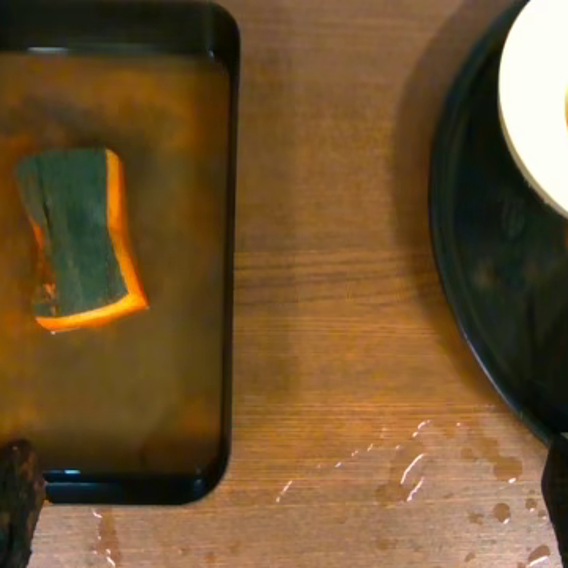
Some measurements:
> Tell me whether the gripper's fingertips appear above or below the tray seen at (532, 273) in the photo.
The gripper's fingertips appear below the tray seen at (532, 273) in the photo.
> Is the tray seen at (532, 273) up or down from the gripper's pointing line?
Move the gripper down.
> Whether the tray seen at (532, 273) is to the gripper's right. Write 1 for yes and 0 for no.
1
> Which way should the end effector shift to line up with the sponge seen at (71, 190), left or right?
From what I can see, left.
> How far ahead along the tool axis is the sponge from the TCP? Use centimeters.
19.8 cm ahead.
